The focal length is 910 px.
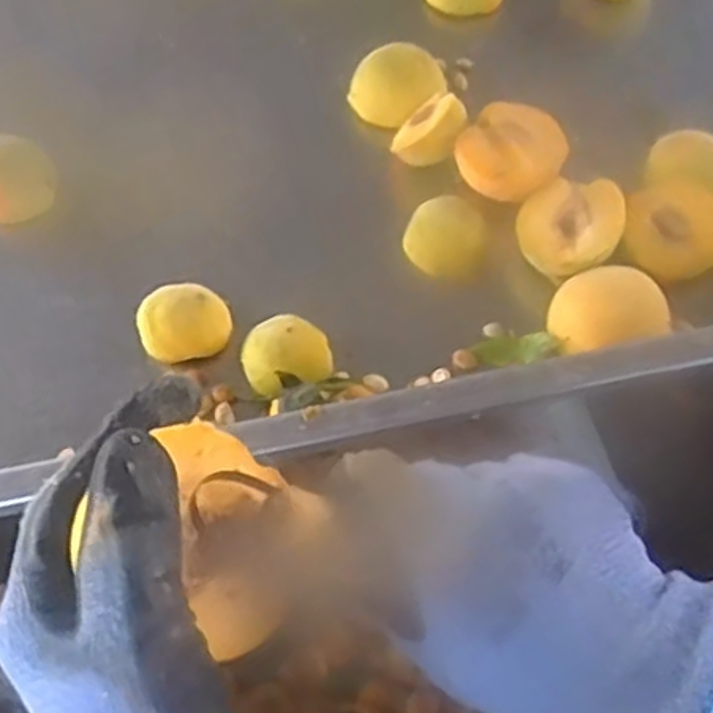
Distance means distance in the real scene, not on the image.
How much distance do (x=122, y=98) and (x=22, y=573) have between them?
57.6 centimetres

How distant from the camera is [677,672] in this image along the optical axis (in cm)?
25.4

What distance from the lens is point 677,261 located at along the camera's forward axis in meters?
0.589

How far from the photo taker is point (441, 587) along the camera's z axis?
264 mm

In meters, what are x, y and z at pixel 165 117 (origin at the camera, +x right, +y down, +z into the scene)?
(-0.152, -0.188, 0.752)

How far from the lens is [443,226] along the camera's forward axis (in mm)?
610

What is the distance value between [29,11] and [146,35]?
0.128 metres

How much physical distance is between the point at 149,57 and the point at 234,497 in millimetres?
575

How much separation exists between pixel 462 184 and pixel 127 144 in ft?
0.947

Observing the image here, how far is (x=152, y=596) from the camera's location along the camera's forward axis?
23.7cm

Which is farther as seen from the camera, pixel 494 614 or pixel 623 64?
pixel 623 64

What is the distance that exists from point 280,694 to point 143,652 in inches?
18.17

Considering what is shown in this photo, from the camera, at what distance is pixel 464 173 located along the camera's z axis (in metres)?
0.636

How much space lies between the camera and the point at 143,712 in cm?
23.2

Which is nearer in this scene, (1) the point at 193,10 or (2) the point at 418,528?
(2) the point at 418,528

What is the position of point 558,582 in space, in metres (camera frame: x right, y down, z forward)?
(0.059, 0.066, 0.259)

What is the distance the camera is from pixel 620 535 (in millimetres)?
281

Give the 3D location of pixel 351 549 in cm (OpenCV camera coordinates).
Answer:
(-0.1, 6.0, 27.6)

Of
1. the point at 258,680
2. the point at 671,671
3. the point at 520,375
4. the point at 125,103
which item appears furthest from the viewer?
the point at 125,103

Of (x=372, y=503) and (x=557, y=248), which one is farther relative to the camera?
(x=557, y=248)

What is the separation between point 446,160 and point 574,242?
10.8 centimetres

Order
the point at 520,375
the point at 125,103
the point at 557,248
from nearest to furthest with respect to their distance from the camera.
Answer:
1. the point at 520,375
2. the point at 557,248
3. the point at 125,103

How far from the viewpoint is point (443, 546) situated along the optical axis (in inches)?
10.45
